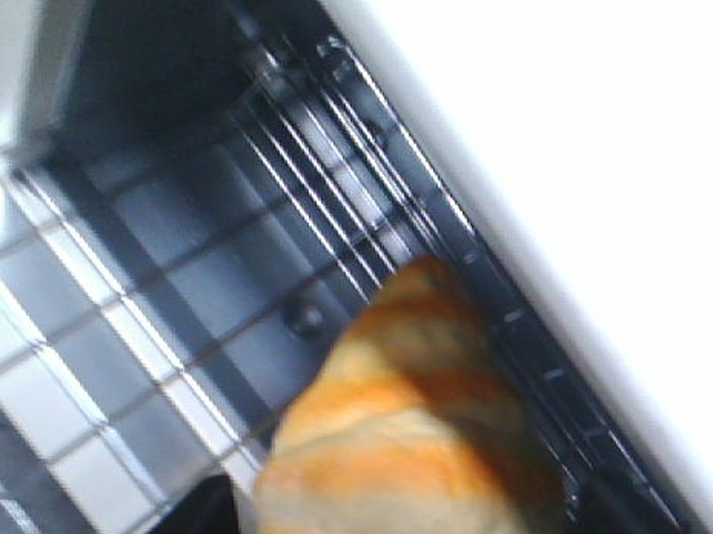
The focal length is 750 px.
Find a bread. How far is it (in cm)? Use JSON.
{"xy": [415, 525], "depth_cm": 16.6}
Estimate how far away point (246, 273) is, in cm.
25.7
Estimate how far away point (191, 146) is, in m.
0.263
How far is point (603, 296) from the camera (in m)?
0.099
